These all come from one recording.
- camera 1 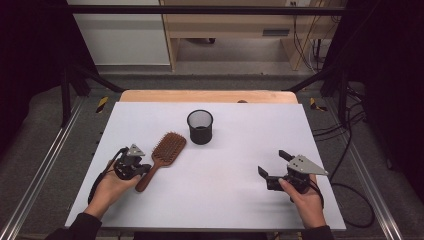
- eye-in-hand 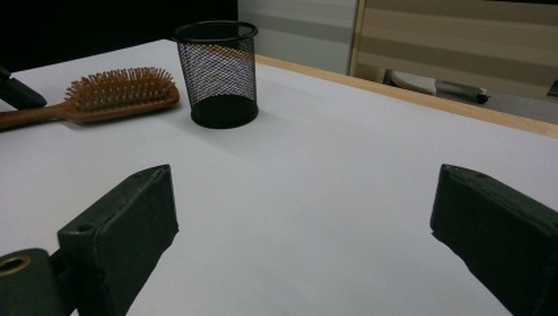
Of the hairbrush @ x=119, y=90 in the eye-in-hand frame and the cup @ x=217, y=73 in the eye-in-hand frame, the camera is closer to the cup.
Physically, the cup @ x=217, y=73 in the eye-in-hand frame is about 5 inches in length.
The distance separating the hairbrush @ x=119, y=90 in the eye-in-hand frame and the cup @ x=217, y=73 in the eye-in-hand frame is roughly 5 inches.
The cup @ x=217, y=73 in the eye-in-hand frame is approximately 3 inches in width.
